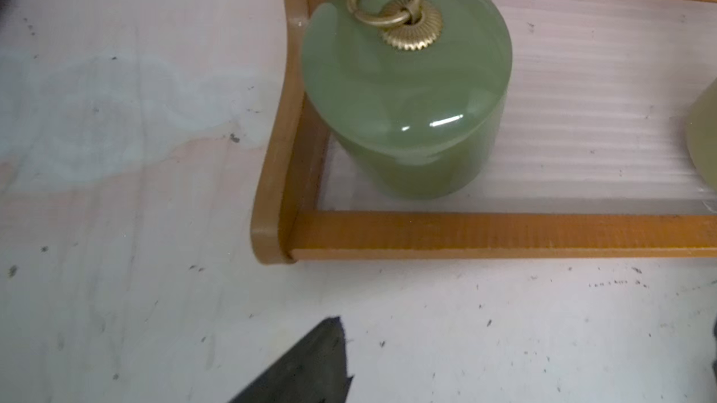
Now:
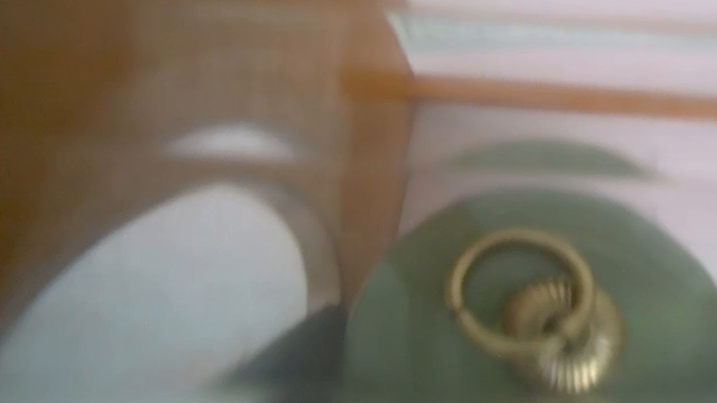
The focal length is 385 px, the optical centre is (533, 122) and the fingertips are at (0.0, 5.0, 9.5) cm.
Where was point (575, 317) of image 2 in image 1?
[412, 4]
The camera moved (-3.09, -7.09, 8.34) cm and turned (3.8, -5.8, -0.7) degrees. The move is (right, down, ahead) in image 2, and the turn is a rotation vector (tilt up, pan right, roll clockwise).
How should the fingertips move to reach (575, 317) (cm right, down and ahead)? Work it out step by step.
Same point in image 1: (412, 4)
Lens distortion: small, but non-square pixels can throw off triangulation
Estimated depth ≈ 7.6 cm
Right of the camera ≈ 0.8 cm
Down from the camera ≈ 3.6 cm
Offset = (right, down, depth) - fingertips = (0.8, 3.6, 7.6) - (0.0, 5.0, 9.5) = (0.8, -1.4, -1.9) cm
Would the fingertips close on that exact spot? no
